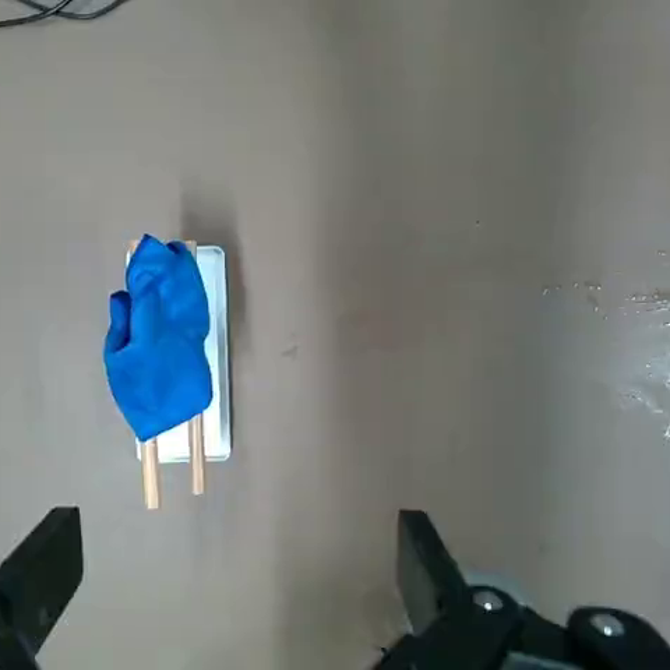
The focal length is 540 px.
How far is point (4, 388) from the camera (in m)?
0.609
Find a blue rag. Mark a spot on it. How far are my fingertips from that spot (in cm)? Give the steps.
Where the fingertips would meet: pixel (243, 518), depth ≈ 15.6 cm
Blue rag: pixel (155, 362), depth ≈ 43.4 cm
Forward = object depth - fingertip depth = 43.4 - 15.6 = 27.8 cm
Right of the fingertips ≈ -8.5 cm
Down from the fingertips ≈ -3.5 cm
Total distance = sqrt(forward^2 + right^2 + down^2) = sqrt(27.8^2 + (-8.5)^2 + (-3.5)^2) = 29.3 cm
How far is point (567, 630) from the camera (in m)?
0.095
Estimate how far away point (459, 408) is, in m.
0.624
